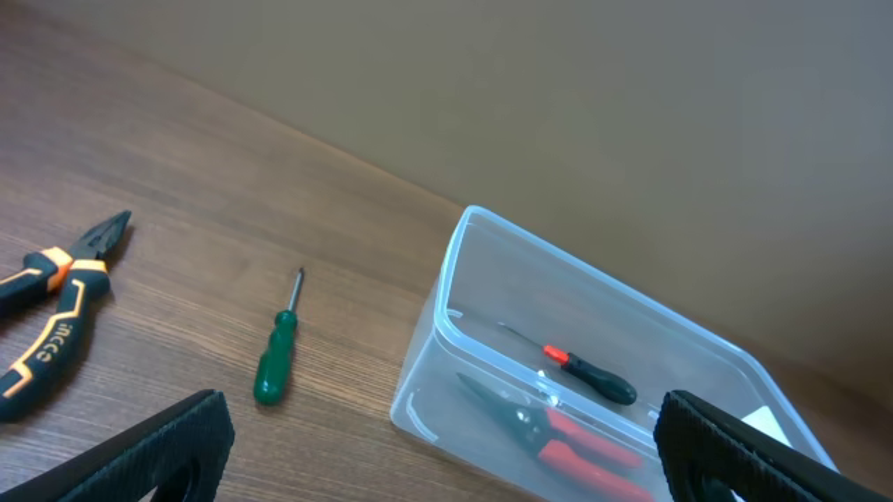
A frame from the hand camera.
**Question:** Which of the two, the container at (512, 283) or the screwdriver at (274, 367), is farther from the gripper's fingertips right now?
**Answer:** The container.

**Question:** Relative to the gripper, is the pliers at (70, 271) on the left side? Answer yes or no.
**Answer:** Yes.

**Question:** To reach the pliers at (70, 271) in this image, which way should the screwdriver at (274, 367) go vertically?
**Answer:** Up.

